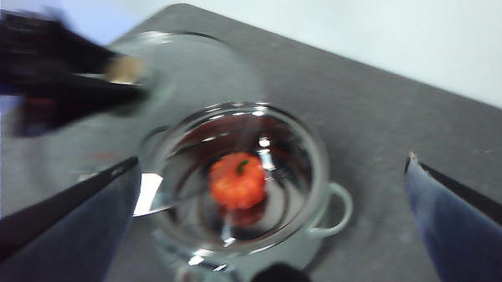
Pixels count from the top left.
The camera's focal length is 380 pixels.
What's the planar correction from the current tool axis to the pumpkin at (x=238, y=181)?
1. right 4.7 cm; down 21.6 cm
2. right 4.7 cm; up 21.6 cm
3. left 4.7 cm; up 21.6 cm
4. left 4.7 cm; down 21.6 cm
4.
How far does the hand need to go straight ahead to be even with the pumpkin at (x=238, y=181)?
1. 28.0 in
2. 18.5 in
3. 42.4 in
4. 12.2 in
4.
